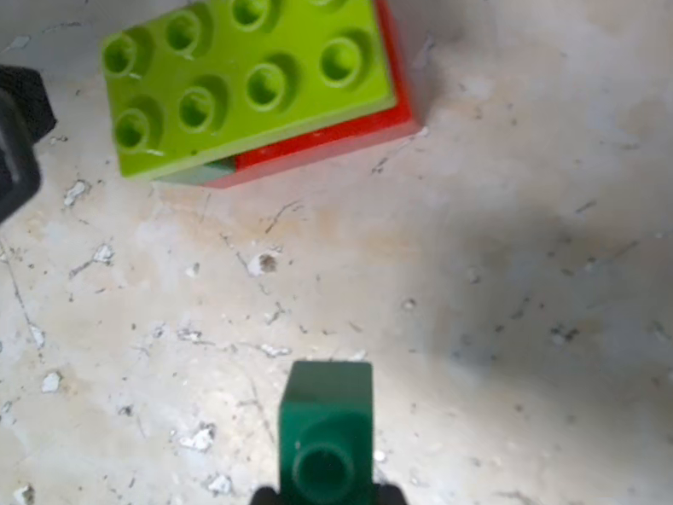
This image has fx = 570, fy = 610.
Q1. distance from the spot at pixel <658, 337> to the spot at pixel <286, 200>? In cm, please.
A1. 9.9 centimetres

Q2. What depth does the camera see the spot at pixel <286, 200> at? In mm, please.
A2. 166 millimetres

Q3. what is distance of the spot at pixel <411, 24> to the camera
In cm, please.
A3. 15.5 centimetres

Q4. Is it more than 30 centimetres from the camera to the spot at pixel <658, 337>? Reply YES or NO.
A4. NO

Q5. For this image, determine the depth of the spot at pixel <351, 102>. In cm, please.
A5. 10.9 centimetres

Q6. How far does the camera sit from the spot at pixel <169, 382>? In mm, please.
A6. 178 millimetres

